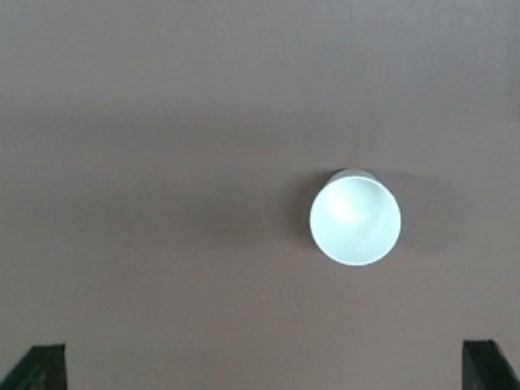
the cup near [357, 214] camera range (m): 0.565
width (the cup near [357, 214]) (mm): 75
